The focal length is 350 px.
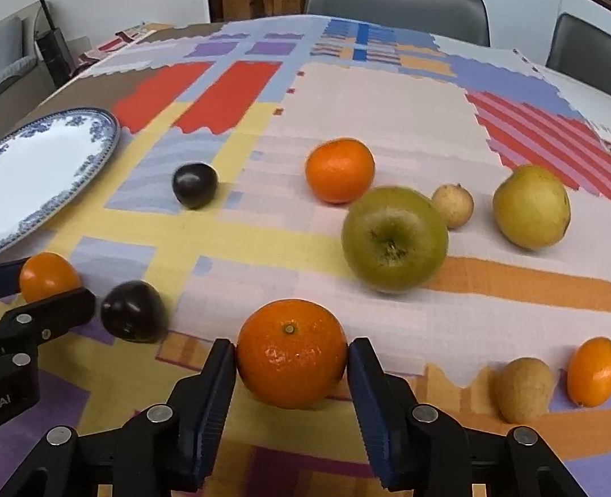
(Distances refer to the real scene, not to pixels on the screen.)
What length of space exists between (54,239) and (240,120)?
0.17m

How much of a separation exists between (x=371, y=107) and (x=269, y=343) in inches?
10.11

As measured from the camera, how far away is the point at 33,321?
0.341 feet

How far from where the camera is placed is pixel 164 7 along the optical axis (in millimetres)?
1291

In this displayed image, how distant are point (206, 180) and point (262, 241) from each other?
0.05m

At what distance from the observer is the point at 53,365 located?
134 millimetres

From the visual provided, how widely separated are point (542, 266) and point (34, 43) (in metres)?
2.29

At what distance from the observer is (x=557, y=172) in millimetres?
247

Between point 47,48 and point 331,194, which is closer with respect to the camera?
point 331,194

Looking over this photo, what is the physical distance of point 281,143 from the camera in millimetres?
251

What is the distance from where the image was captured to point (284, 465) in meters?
0.11

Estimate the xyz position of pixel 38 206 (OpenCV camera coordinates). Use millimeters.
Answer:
(-193, -32, 199)

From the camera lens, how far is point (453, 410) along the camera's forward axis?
0.13m

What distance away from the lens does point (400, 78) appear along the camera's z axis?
0.35m

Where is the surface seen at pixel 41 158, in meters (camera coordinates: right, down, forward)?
(-0.244, -0.085, 0.249)

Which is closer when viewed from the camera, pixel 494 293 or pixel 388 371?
pixel 388 371

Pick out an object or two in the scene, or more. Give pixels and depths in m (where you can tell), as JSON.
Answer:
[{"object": "small tan fruit", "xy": [454, 205], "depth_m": 0.182}, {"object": "small orange fruit", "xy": [594, 371]}, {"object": "kiwi", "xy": [523, 388], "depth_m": 0.113}, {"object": "round tangerine", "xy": [292, 353], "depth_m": 0.102}]

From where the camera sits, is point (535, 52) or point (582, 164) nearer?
point (582, 164)
